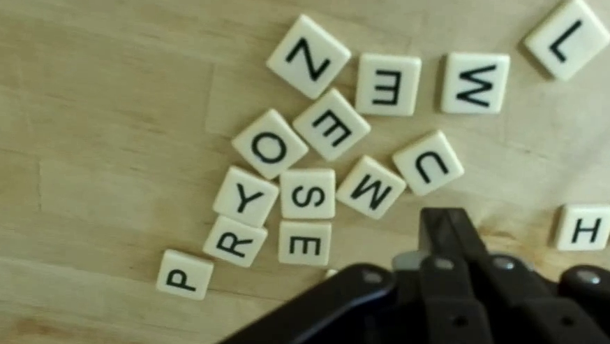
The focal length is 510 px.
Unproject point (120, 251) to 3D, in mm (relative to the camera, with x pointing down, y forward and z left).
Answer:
(30, 197, 69)

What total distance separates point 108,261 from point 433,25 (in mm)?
145

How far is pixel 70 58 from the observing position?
0.531 feet

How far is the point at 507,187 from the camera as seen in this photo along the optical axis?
0.580 ft

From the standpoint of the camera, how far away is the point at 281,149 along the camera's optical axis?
169 millimetres

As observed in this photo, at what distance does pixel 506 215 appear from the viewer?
0.18 m

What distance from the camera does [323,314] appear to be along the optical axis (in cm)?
10.5

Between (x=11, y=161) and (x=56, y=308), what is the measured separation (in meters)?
0.07

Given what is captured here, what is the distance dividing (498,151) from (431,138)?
24 millimetres

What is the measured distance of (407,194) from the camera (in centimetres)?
18.1

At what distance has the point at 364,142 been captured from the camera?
17.1 centimetres

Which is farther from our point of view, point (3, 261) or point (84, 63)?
point (3, 261)

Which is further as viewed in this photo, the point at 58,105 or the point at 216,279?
the point at 216,279

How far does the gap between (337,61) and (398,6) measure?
0.93 inches

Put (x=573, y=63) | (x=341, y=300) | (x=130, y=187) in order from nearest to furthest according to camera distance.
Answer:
(x=341, y=300)
(x=573, y=63)
(x=130, y=187)

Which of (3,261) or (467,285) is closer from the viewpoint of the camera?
(467,285)

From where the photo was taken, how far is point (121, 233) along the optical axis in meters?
0.19

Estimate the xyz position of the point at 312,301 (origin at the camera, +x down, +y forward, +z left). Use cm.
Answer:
(2.8, 11.0, -0.2)

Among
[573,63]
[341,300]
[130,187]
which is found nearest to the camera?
[341,300]

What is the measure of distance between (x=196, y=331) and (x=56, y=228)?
0.225 feet

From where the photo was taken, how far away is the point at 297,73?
157 millimetres

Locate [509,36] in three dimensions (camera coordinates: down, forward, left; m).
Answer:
(-0.041, 0.152, -0.062)
